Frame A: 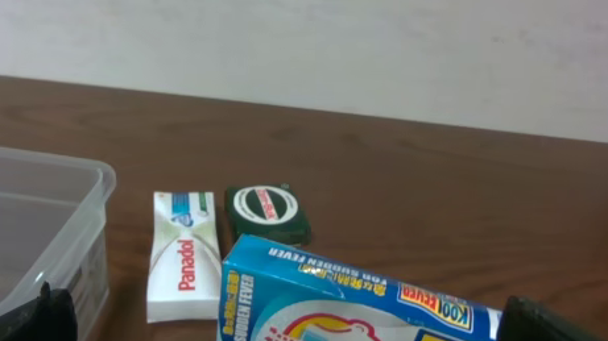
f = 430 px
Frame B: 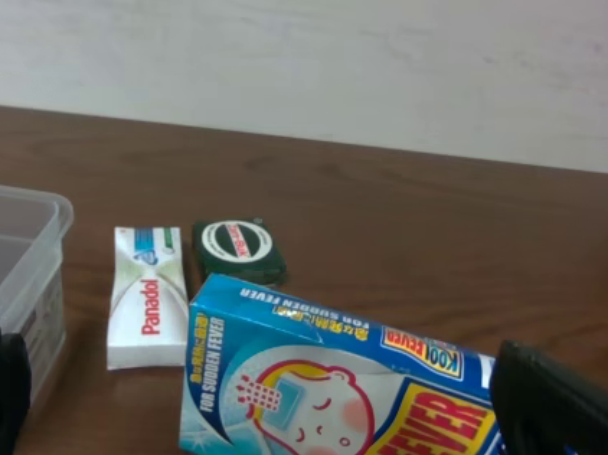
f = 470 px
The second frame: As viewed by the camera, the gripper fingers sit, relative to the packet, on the right.
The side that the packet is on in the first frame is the left.
